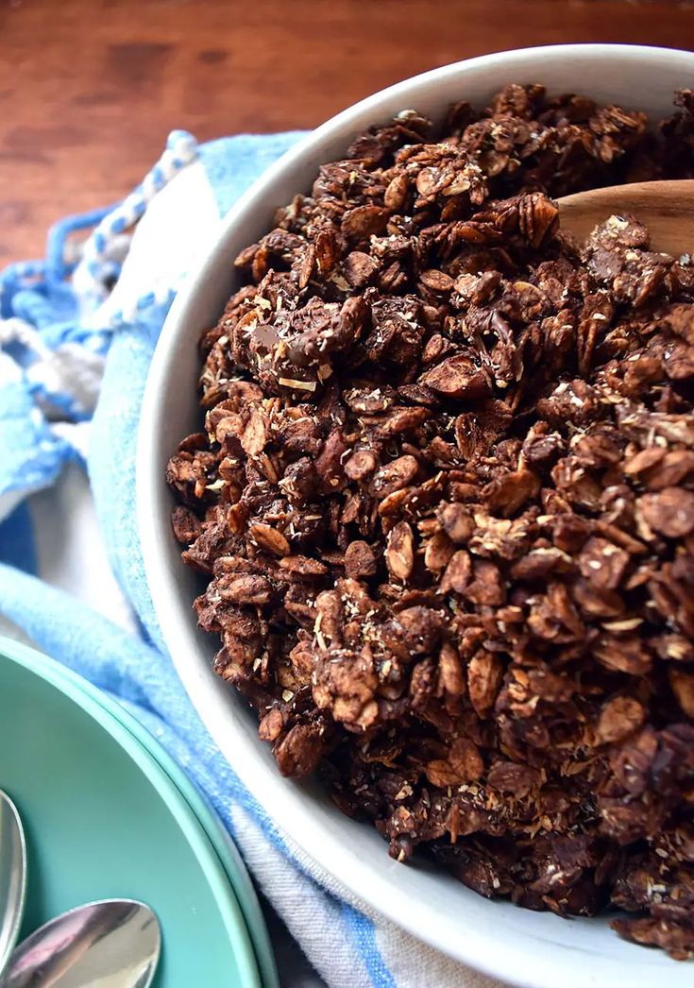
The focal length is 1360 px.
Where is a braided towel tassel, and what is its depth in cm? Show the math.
Pixel: (122, 221)
Opposite edges: (80, 304), (185, 130)
Span in pixels = sqrt((185 - 80)**2 + (304 - 130)**2) = 203 px
True span ~ 6.0 cm
Depth = focal length * true span / span in pixels = 1360 * 6.0 / 203 = 40.2 cm
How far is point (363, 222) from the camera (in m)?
0.312
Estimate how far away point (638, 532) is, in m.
0.267
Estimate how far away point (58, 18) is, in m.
0.451
